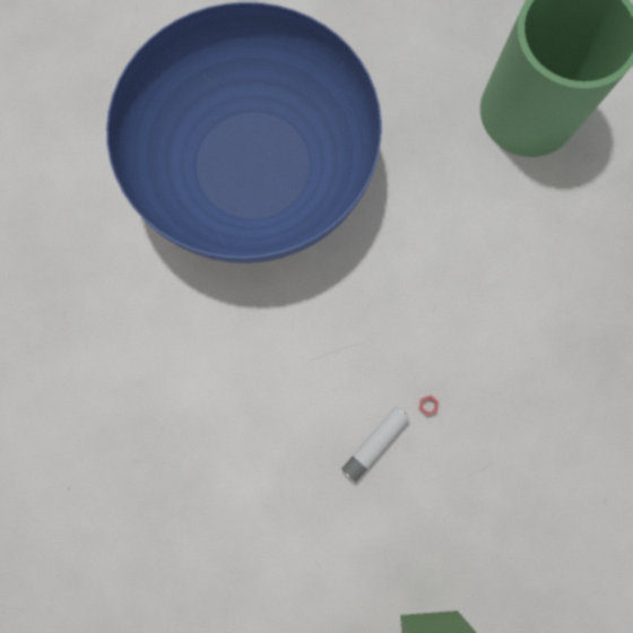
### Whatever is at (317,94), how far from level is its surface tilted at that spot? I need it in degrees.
39

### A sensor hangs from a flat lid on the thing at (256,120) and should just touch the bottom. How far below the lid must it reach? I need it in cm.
4.9

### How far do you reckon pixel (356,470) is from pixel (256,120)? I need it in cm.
20.8

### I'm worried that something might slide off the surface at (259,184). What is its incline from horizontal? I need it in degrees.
0

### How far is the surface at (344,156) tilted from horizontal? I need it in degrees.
39

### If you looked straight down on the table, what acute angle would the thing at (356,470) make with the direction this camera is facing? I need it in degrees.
41

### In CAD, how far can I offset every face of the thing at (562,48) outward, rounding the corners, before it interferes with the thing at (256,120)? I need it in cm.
6.6

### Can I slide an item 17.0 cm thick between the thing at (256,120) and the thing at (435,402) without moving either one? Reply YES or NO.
NO

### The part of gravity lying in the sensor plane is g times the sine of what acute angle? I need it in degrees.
11

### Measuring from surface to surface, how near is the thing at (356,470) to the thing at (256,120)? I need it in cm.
9.6

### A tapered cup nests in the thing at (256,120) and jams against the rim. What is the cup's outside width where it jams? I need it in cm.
13.8

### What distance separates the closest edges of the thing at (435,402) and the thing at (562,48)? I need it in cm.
15.0

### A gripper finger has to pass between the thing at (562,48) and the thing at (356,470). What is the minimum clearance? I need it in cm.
16.3

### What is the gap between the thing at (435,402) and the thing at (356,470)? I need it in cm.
0.8

